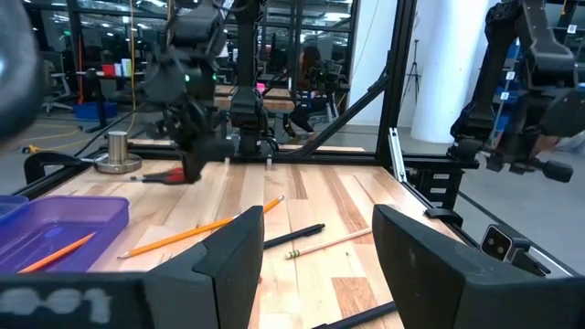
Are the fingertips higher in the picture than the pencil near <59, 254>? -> yes
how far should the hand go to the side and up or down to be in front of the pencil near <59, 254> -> 12.1 inches to the left, then 6.9 inches down
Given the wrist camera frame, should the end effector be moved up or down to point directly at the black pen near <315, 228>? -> down
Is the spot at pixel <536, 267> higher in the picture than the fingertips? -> no
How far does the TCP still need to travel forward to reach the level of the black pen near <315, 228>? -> 12.4 inches
